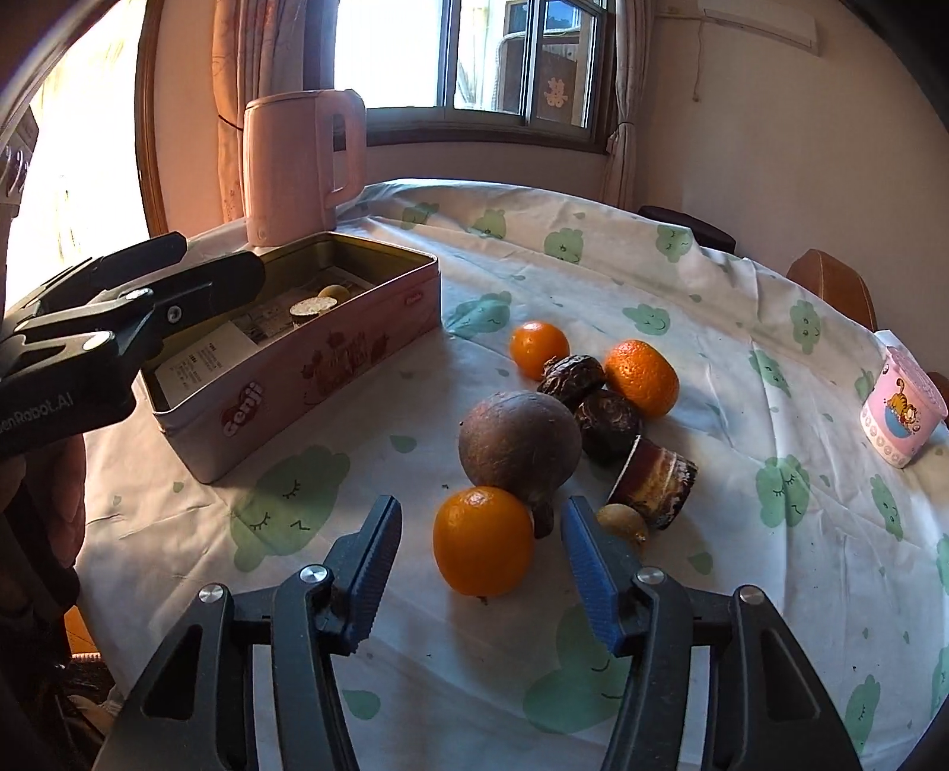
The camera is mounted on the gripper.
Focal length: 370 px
Width-wise, the orange at (482, 537) comes in at 3.4 cm.
The camera sees the orange at (482, 537) at a depth of 11.1 cm.
